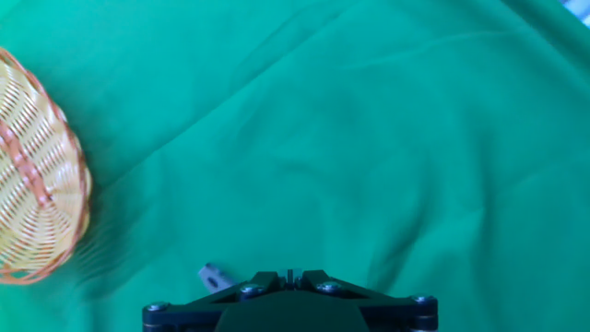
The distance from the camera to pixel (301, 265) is 33.7 cm.
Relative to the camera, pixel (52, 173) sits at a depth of 35.6 cm.
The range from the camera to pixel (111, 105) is 35.9 cm.
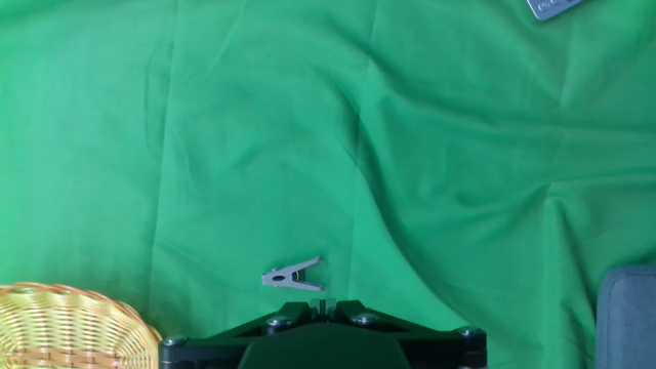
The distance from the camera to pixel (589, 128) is 43.2 cm.
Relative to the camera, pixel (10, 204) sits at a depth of 42.6 cm.
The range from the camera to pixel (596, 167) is 43.1 cm.
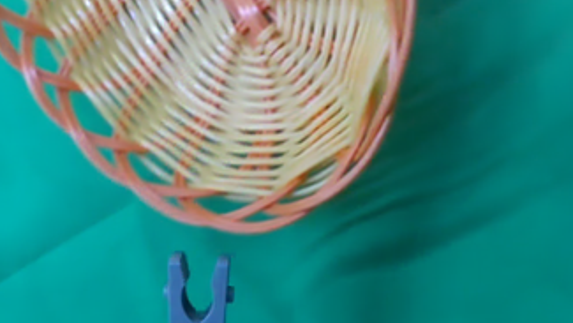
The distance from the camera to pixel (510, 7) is 24.7 cm.
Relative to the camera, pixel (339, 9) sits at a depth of 25.3 cm.
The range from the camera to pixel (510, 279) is 26.8 cm.
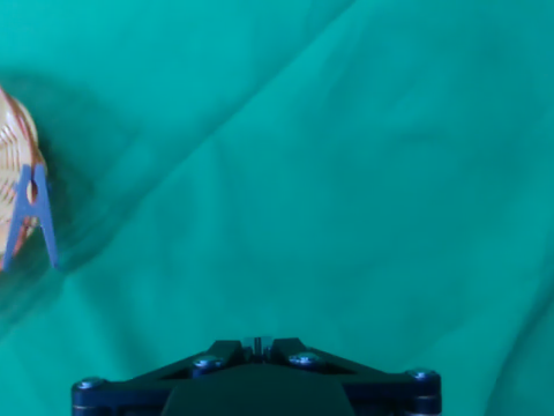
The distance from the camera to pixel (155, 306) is 33.1 cm.
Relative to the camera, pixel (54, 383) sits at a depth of 35.0 cm.
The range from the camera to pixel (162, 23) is 29.8 cm.
